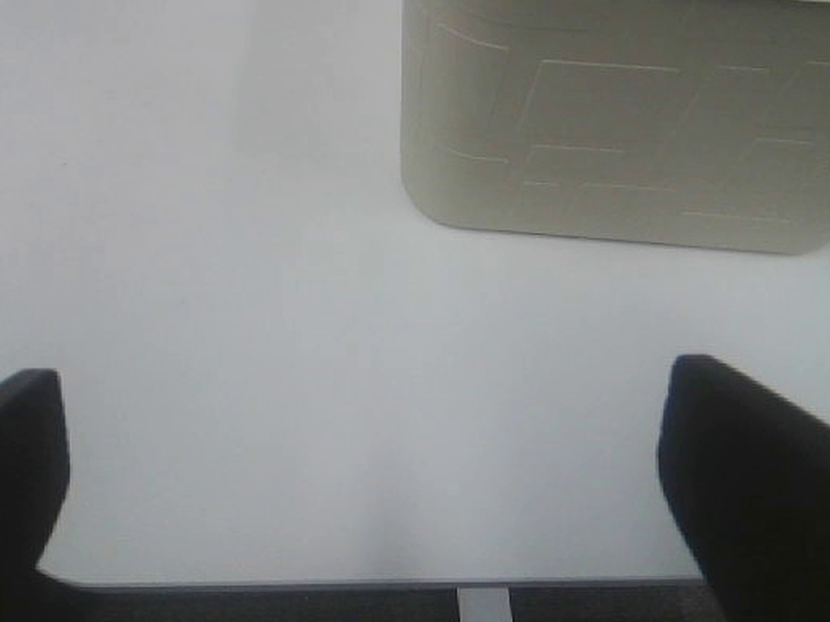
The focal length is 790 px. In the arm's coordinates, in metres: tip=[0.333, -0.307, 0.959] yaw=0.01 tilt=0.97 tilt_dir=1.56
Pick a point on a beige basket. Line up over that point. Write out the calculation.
Beige basket: pixel (627, 99)
Going straight down, the gripper lands: below the image
Offset right in the image ≈ 0.101 m
Offset up in the image ≈ 0.150 m
Image right, in the arm's axes = (cos(yaw), sin(yaw)) = (cos(0.01), sin(0.01)) = (1.000, 0.010)
Image up, in the arm's axes = (-sin(yaw), cos(yaw)) = (-0.010, 1.000)
Move = offset right · image right + offset up · image up = 0.101 · (1.000, 0.010) + 0.150 · (-0.010, 1.000) = (0.100, 0.151) m
New position = tip + move = (0.333, -0.307) + (0.100, 0.151) = (0.433, -0.156) m
Length of the move = √(0.100² + 0.151²) = 0.181 m
Lined up before moving (within 0.02 m)? 0.181 ≥ 0.02, so no
